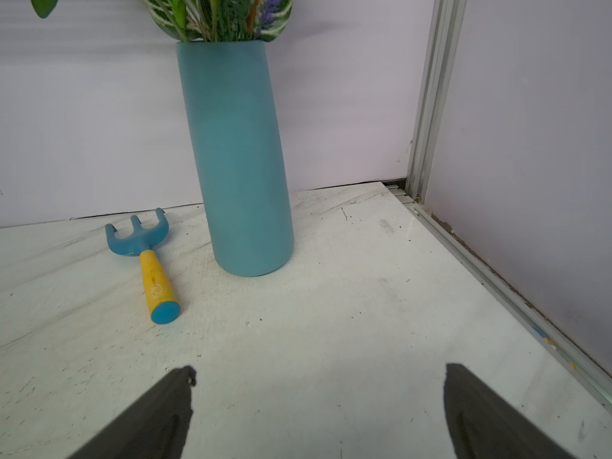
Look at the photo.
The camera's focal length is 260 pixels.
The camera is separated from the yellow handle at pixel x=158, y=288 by twenty-six centimetres.
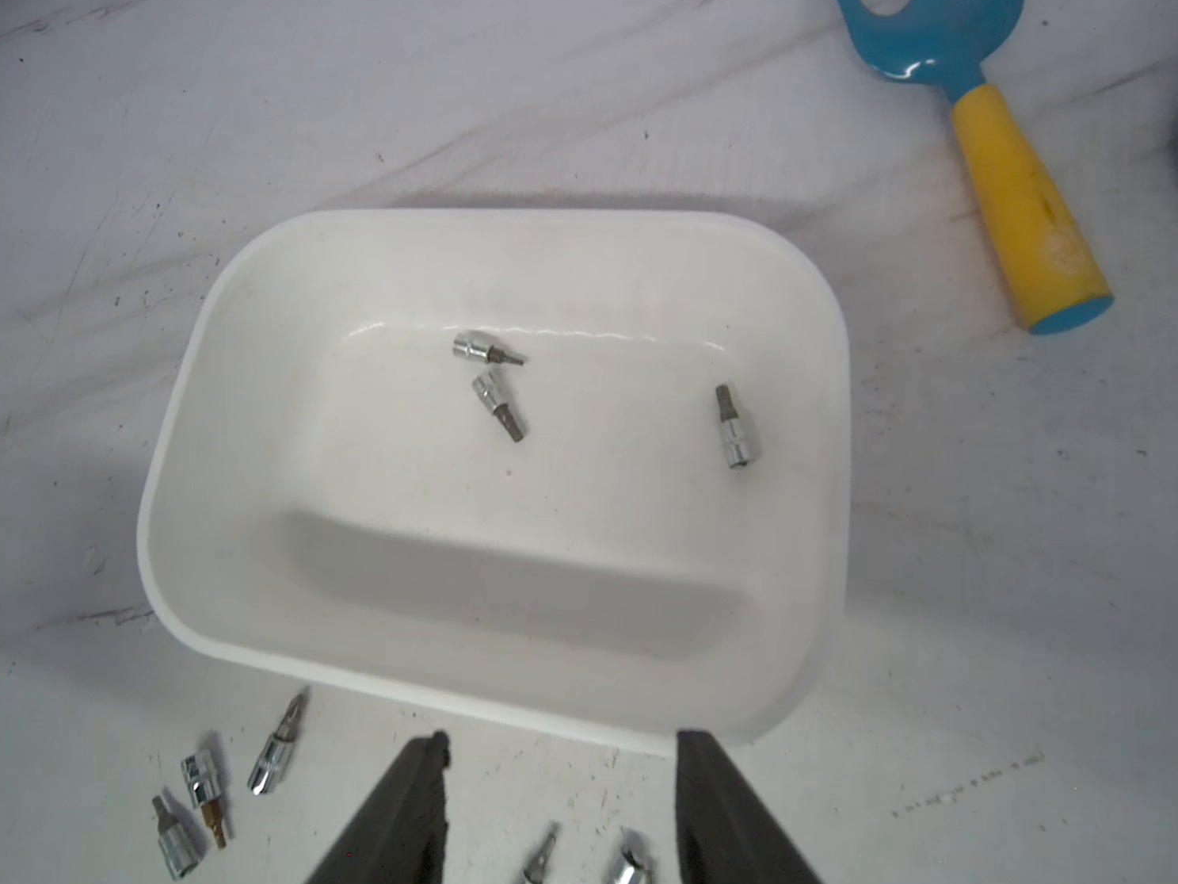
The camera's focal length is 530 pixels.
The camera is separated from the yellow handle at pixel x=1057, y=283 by twenty centimetres.
